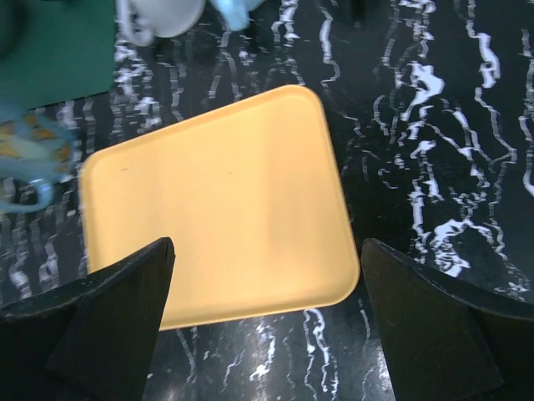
Question: I need to line up with the light blue cup at pixel (36, 146). How far sideways?
Answer: Left 27.1 cm

Question: What lateral correction lines the TCP up with the mug at pixel (163, 18)?
Answer: Left 12.1 cm

Question: The handle at pixel (43, 188), left or right of the fingertips, and how much?
Answer: Left 28.6 cm

